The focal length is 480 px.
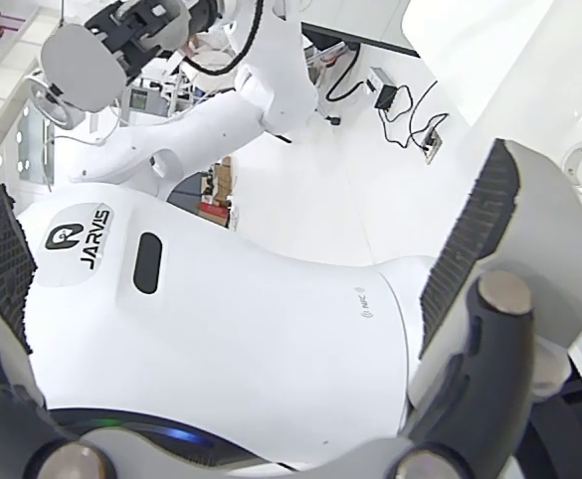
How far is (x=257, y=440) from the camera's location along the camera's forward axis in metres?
0.43

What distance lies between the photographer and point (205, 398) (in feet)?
1.35

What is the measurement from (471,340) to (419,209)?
203.7 cm

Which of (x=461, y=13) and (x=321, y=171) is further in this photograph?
(x=321, y=171)

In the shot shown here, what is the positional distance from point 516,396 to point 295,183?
3.51 meters

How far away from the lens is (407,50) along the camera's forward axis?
1.21m

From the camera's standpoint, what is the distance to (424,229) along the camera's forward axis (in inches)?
78.53

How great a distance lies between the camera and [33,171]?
5.66 meters

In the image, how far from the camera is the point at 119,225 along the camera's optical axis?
1.418ft

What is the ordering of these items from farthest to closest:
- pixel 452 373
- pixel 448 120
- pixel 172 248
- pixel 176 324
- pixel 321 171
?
1. pixel 321 171
2. pixel 448 120
3. pixel 172 248
4. pixel 176 324
5. pixel 452 373

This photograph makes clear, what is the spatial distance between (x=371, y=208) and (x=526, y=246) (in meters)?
2.40

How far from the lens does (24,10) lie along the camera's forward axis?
5231 millimetres

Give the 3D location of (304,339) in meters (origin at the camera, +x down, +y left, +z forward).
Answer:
(0.092, -0.007, 0.467)

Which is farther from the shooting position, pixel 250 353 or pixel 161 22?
pixel 250 353

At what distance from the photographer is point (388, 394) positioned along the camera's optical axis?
18.95 inches

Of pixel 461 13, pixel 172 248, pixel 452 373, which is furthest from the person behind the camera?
pixel 461 13

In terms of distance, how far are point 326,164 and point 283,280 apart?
8.663ft

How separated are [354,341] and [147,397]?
19.8 cm

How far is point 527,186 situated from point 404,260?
51.7cm

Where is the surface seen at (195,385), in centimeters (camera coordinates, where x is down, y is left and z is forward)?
(11.8, 8.2, 40.9)

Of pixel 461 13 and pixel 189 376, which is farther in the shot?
pixel 461 13

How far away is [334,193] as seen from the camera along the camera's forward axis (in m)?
2.90

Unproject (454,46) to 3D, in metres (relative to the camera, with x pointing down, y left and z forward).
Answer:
(-0.284, -0.238, 0.685)
